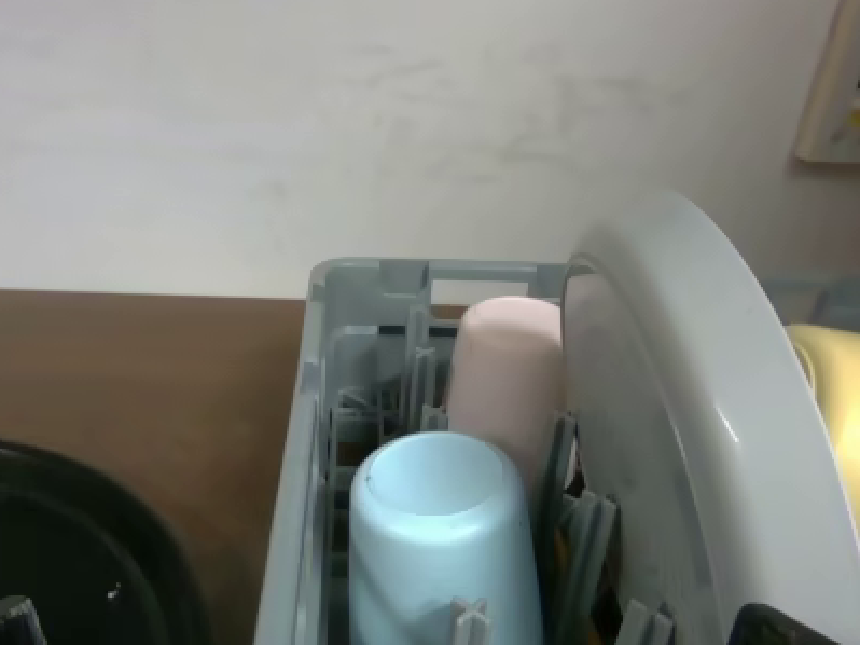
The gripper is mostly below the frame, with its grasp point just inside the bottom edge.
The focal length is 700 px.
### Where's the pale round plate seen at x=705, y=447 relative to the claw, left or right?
Looks like right.

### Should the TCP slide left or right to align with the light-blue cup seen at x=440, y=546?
Hmm, right.

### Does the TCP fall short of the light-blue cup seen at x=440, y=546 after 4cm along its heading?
yep

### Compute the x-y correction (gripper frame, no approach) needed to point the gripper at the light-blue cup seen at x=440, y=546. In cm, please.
Move 1.9cm right and 6.0cm down.

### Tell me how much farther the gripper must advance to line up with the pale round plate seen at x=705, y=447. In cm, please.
5.3cm in the pointing direction.

